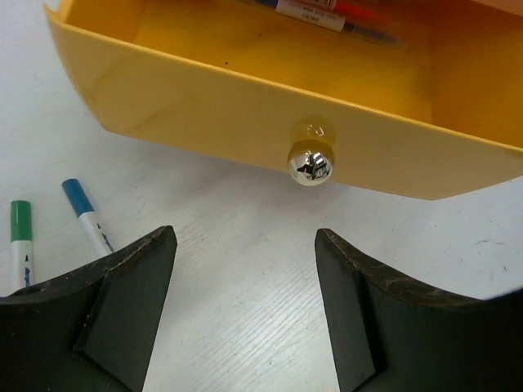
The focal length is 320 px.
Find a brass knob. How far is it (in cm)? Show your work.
Pixel: (311, 158)
Endpoints: (288, 162), (333, 162)
Span in pixels = 333 − 288 = 45 px
True span ≈ 2.1 cm
Distance = focal length × true span / span in pixels = 320 × 2.1 / 45 = 14.9 cm
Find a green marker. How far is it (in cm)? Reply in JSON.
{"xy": [20, 208], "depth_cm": 23.8}
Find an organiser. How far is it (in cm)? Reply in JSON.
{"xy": [231, 79], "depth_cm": 11.8}
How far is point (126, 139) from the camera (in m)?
0.27
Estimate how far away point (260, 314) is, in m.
0.27
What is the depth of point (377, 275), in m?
0.09
